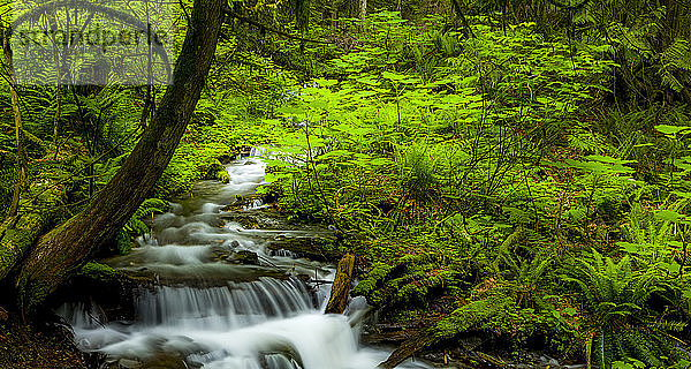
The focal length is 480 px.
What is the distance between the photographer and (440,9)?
14.0 metres

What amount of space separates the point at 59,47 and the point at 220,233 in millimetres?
2921

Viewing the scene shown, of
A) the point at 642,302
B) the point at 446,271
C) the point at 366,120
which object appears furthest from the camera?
the point at 366,120

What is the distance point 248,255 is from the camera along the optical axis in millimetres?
5586

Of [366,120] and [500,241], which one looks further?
[366,120]

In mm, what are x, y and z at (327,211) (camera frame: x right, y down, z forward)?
(-237, 359, 6344)

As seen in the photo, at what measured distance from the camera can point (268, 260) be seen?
5.60m

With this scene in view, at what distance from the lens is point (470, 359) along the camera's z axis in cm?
395

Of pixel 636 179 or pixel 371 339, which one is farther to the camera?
pixel 636 179

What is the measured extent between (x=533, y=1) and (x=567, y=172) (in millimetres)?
2785

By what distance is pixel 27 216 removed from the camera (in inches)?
149

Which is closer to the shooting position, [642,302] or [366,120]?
[642,302]

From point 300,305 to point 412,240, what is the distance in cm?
151

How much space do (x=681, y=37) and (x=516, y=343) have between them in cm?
723

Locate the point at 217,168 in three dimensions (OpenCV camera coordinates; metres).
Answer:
(-2.62, -0.32, 9.73)

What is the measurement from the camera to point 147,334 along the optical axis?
4.21 m

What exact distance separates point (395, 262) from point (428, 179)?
144 cm

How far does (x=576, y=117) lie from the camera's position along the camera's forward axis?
29.3 feet

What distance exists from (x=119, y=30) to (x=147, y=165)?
11.3 feet

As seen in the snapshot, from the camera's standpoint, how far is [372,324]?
4547 mm

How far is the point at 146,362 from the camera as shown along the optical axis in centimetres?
373

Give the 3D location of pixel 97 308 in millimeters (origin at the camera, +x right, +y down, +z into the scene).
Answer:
(-2167, 1081, 4172)

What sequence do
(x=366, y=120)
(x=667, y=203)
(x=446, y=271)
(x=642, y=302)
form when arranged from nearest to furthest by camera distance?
(x=642, y=302) < (x=446, y=271) < (x=667, y=203) < (x=366, y=120)
